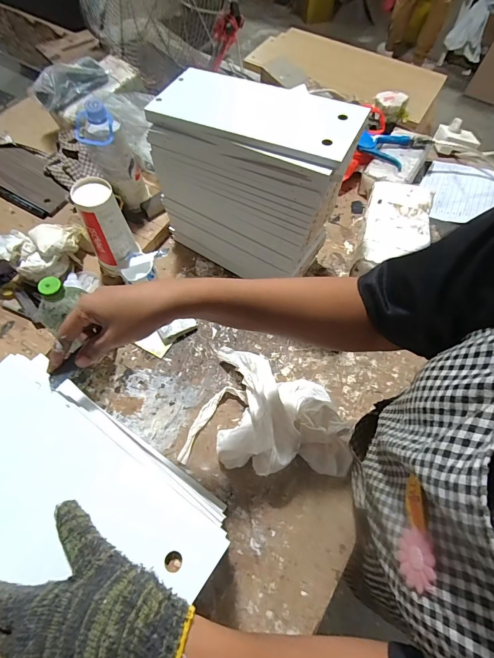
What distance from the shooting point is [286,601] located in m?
0.450

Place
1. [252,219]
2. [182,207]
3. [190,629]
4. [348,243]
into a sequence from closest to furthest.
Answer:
[190,629] → [252,219] → [182,207] → [348,243]

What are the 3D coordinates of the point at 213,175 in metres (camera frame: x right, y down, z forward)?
(-0.052, -0.239, 0.530)

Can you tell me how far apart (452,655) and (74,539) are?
26.8 centimetres

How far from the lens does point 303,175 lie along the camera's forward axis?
45.4cm

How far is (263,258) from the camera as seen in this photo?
0.617 m

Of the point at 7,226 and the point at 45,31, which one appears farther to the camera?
the point at 45,31

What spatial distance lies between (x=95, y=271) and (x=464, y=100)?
2360 millimetres

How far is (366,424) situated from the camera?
485 mm

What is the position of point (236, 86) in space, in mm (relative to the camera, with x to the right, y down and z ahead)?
(-16, -378, 531)

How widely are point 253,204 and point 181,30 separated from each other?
79.8 centimetres

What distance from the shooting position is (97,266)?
666 mm

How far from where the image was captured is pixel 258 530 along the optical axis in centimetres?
49.4

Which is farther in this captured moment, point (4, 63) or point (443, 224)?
point (4, 63)

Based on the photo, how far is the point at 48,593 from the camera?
0.759 ft

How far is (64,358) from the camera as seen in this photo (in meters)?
0.346

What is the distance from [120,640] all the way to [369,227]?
0.637 m

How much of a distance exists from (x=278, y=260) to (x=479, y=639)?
50.4cm

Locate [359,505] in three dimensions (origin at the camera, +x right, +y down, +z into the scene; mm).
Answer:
(148, 232, 449)

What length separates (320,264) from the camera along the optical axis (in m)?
0.715

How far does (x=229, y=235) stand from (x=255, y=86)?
229 mm

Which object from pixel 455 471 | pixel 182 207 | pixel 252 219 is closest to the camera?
pixel 455 471

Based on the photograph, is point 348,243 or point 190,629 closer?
point 190,629
